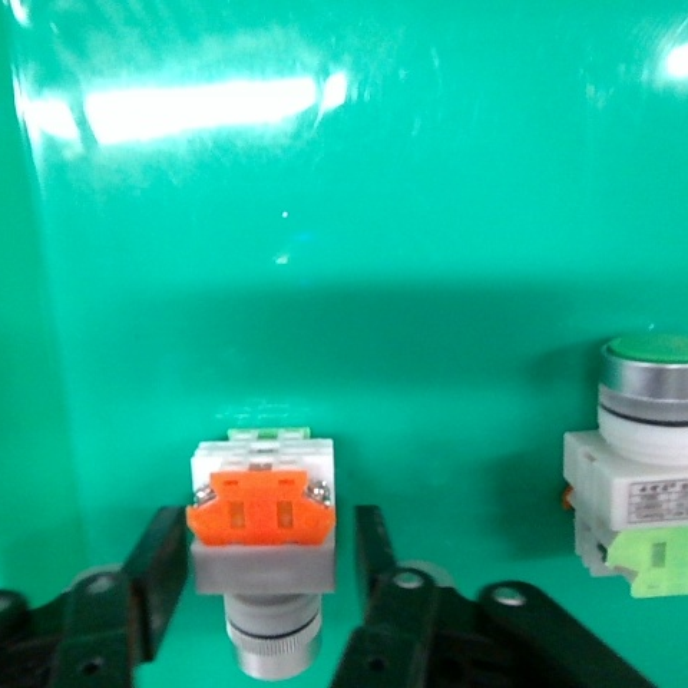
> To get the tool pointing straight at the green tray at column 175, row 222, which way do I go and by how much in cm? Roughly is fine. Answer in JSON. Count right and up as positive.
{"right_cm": -2, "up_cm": 10}
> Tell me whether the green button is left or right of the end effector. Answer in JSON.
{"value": "right"}
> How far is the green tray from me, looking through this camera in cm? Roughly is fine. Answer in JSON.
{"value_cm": 15}
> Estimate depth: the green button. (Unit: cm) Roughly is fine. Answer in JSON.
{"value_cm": 14}
